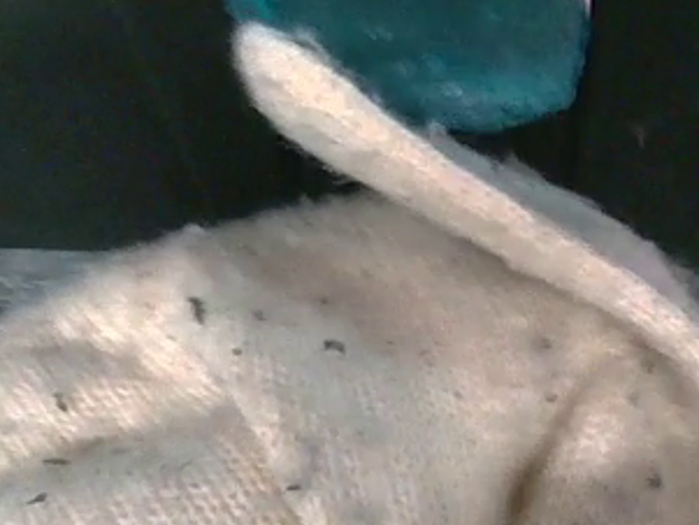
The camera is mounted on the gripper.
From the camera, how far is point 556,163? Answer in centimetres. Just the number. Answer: 14.9
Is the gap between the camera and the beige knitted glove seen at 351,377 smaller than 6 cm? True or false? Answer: False.
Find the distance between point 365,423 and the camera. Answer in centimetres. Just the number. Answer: 10.1
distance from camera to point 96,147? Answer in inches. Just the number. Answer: 6.3
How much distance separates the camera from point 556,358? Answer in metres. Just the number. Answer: 0.107
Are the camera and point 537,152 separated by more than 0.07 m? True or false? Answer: True.
